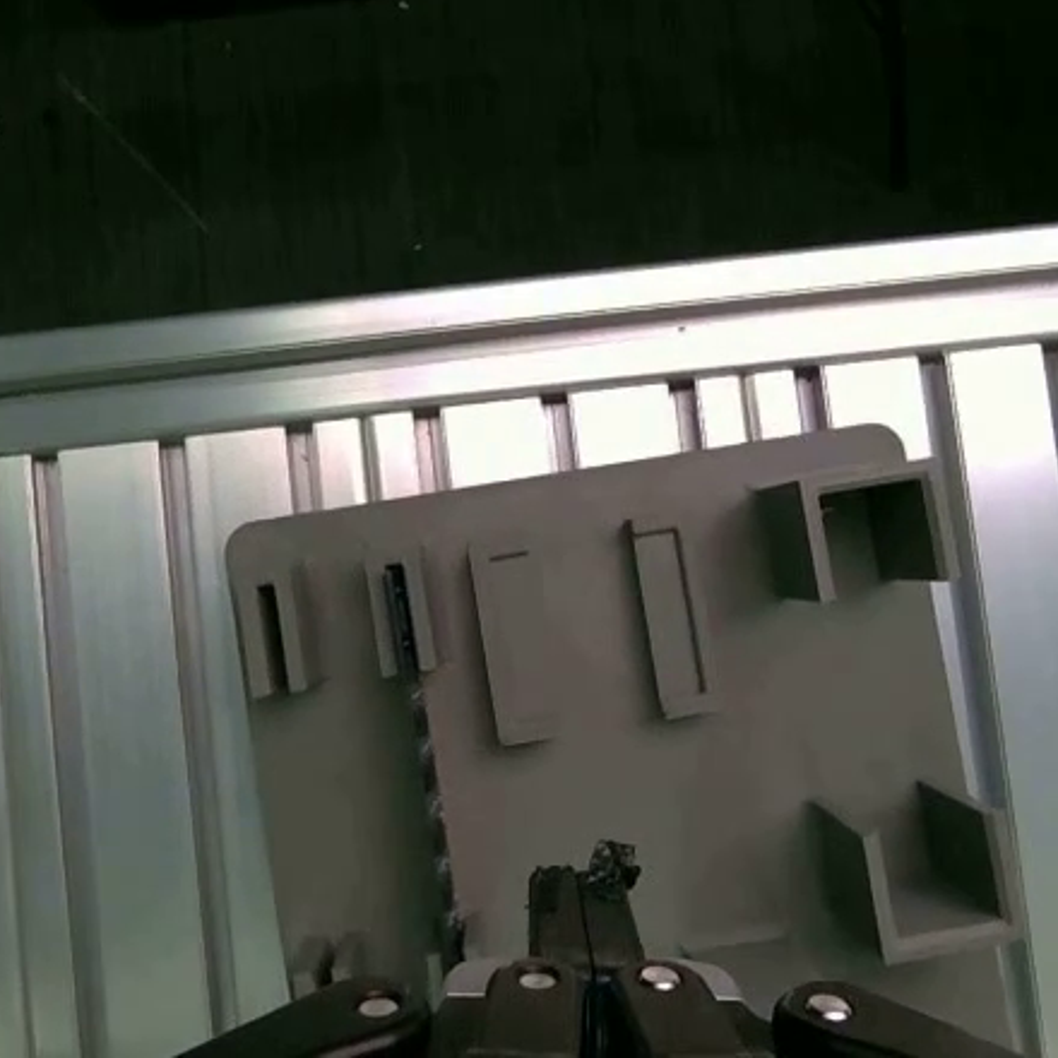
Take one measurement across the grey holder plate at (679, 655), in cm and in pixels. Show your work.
True size ≈ 20.6 cm
Opposite edges: (269, 838), (953, 730)
Size in the image = √((953 - 269)² + (838 - 730)²) = 692 px
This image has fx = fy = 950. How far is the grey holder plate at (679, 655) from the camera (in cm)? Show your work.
Depth = focal length × true size / size in the image = 950 × 20.6 / 692 = 28.3 cm
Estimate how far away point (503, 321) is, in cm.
29.4
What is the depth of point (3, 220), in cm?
109.0
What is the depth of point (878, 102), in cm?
109.7
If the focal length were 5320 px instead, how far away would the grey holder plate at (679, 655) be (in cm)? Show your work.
Depth = focal length × true size / size in the image = 5320 × 20.6 / 692 = 158.4 cm
